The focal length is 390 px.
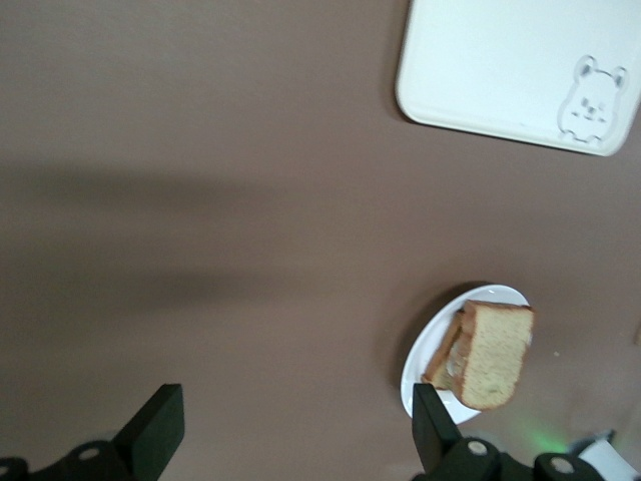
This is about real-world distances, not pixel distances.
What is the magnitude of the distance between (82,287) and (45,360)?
0.074 m

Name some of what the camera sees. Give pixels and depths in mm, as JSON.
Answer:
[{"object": "plate", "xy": [419, 369], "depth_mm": 525}]

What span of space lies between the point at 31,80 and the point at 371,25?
271mm

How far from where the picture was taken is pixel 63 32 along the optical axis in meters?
0.263

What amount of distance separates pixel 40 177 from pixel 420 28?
0.348 metres

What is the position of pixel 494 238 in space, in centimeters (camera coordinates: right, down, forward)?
(22.4, -0.8, 50.8)

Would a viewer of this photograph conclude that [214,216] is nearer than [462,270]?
Yes

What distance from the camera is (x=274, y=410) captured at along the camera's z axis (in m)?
0.452

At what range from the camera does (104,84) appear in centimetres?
28.2

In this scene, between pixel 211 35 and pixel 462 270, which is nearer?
pixel 211 35

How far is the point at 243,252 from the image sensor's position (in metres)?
0.371

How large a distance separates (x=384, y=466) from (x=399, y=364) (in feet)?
0.608

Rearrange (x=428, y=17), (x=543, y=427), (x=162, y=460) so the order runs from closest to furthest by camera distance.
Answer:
(x=162, y=460)
(x=428, y=17)
(x=543, y=427)

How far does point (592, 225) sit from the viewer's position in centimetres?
58.9

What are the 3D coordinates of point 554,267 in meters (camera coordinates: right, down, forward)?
(0.350, 0.034, 0.585)

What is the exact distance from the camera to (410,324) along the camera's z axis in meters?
0.498

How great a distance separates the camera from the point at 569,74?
462 millimetres

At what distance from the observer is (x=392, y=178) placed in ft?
1.350
